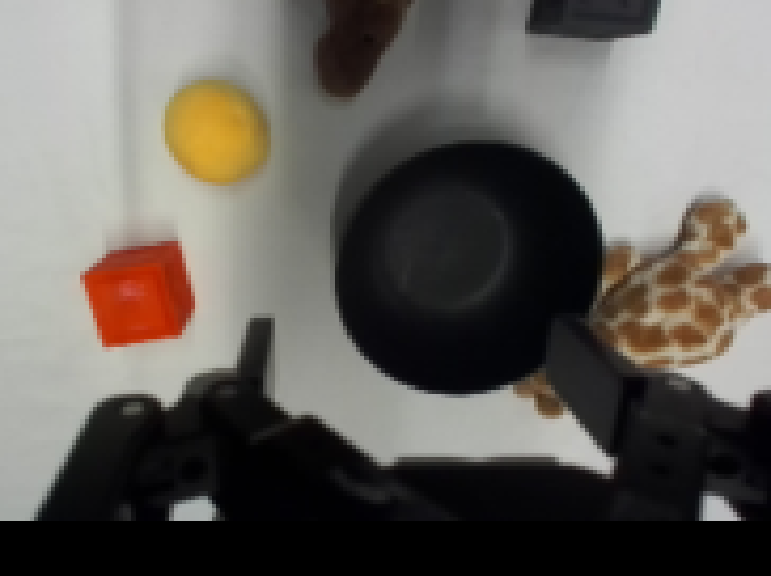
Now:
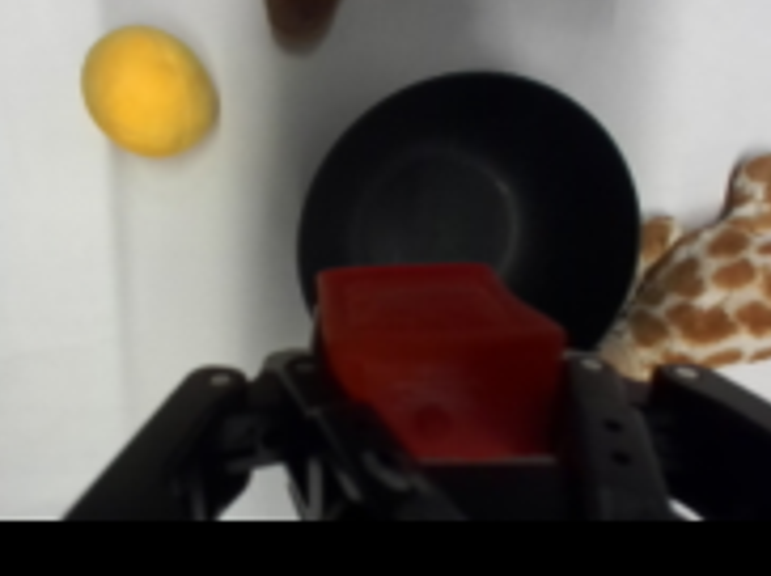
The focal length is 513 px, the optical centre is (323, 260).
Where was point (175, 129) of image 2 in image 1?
[241, 169]
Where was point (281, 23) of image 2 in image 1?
[327, 83]
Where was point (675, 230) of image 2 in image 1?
[634, 258]
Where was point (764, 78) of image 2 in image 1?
[721, 137]
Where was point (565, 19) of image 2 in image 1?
[562, 80]
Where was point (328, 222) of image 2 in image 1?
[356, 243]
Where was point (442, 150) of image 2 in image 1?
[451, 185]
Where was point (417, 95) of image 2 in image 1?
[435, 153]
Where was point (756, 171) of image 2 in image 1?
[704, 215]
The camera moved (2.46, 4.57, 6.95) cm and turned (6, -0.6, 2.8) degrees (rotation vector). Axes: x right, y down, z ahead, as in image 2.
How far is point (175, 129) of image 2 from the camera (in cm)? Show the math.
Match in image 1: (241, 169)
Lens distortion: small
Corrected for the turn = (241, 169) rotated by (-6, 0.6, -2.8) degrees = (245, 228)
Shift in y = 228 - 129 = 99 px
Pixels from centre = 228 - 260 = -32 px
Depth = (focal length * move down - pixels from centre * move ahead) / shift = (513 * 4.57 - (-32) * 6.95) / 99 = (2344.41 - (-222.4)) / 99 = 2566.81 / 99 = 25.9 cm
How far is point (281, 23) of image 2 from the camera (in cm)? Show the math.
Match in image 1: (327, 83)
Lens distortion: small
Corrected for the turn = (327, 83) rotated by (-6, 0.6, -2.8) degrees = (325, 141)
Shift in y = 141 - 23 = 118 px
Pixels from centre = 141 - 260 = -119 px
Depth = (focal length * move down - pixels from centre * move ahead) / shift = (513 * 4.57 - (-119) * 6.95) / 118 = (2344.41 - (-827.05)) / 118 = 3171.46 / 118 = 26.9 cm
